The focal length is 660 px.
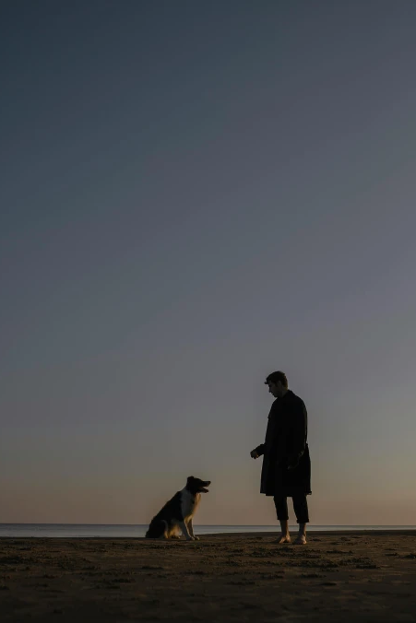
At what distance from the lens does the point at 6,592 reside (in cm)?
411

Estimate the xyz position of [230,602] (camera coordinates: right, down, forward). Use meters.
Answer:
(0.13, 1.66, 3.76)

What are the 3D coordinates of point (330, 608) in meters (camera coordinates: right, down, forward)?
(0.67, 1.62, 3.58)

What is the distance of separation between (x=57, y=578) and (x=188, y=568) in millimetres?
1234

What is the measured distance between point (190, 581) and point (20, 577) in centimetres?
126

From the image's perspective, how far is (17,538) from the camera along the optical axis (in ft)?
34.4

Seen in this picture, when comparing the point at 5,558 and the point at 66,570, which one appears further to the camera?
the point at 5,558

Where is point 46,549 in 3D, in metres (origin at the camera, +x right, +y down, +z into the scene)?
(-1.85, 2.75, 7.62)

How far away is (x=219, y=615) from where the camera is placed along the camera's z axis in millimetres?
3361

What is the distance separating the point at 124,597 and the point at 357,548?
499 centimetres

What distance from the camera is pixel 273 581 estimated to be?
4741 millimetres

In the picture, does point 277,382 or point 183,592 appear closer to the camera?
point 183,592

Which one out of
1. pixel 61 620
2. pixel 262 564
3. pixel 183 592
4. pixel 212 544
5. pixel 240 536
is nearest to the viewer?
pixel 61 620

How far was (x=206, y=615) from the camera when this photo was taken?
11.0 feet

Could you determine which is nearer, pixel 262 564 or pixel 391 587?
pixel 391 587

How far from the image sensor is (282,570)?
5483 mm

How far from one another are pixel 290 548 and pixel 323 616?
484 cm

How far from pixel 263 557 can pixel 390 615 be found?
139 inches

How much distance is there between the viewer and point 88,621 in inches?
125

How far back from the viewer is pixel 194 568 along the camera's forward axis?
5598mm

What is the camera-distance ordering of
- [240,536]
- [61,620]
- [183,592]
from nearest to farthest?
[61,620]
[183,592]
[240,536]

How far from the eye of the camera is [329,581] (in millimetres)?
4737

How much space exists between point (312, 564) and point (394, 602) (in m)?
2.21
